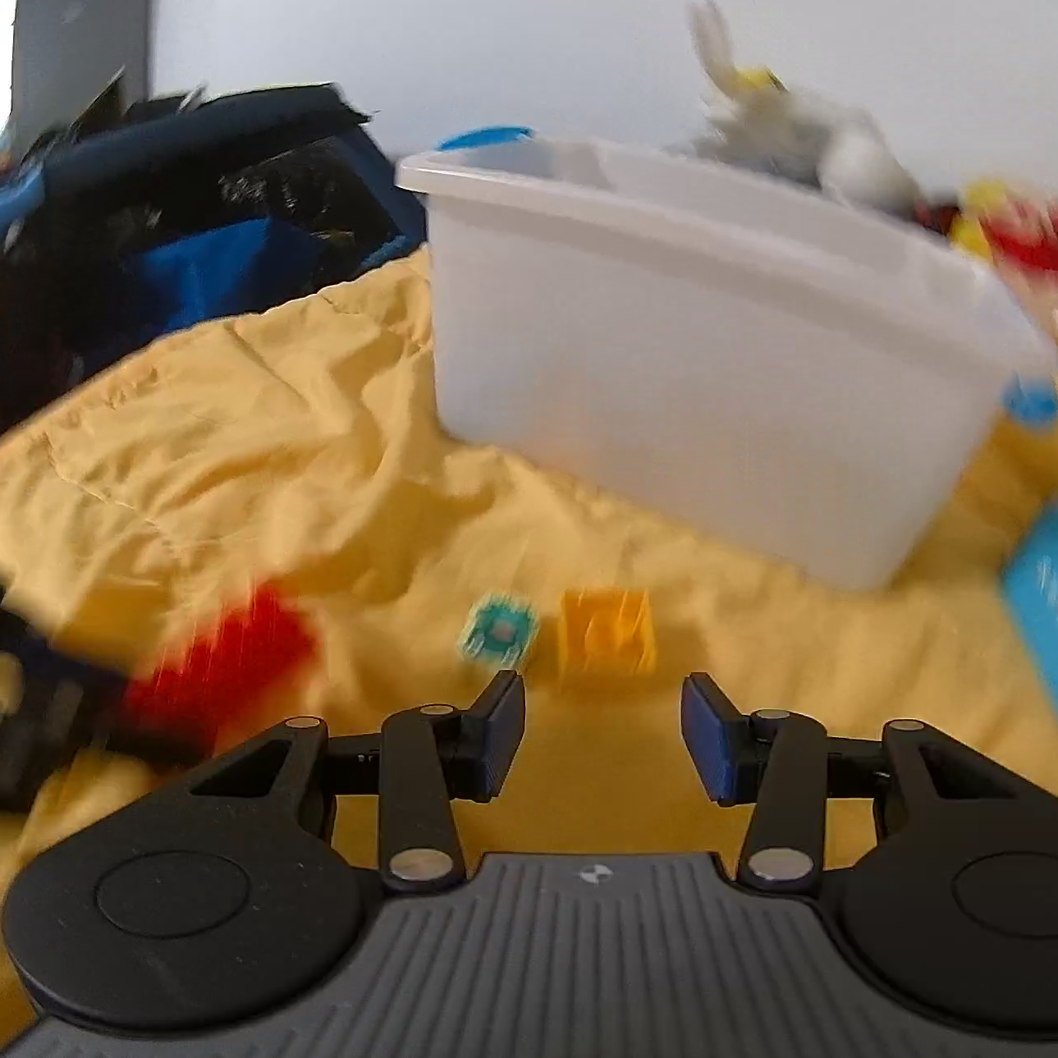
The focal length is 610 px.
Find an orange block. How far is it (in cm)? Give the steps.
Pixel: (605, 626)
Edges: (558, 632), (653, 632)
Apparent size = 653 - 558 = 95 px
Real size ~ 3.3 cm
Distance from the camera = focal length * real size / apparent size = 610 * 3.3 / 95 = 21.2 cm
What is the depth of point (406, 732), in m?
0.089
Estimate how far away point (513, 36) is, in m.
0.671
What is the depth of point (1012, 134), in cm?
42.1
